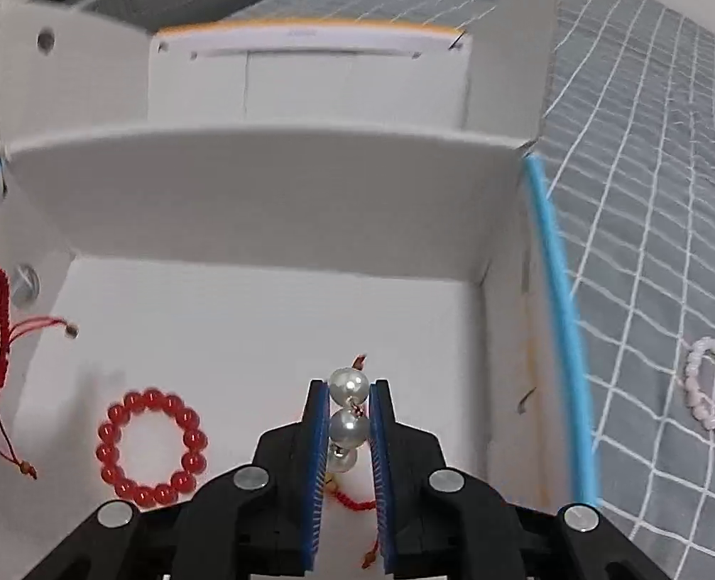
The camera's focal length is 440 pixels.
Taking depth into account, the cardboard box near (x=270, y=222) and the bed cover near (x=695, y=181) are 0.486 m apart.
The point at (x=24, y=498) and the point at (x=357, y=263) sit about 0.287 m from each other.
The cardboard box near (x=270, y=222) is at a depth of 0.265 m.
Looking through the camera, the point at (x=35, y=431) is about 0.232 m away.
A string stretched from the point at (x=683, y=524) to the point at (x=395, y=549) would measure 0.263 m.
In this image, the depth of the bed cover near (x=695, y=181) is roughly 0.397 m.
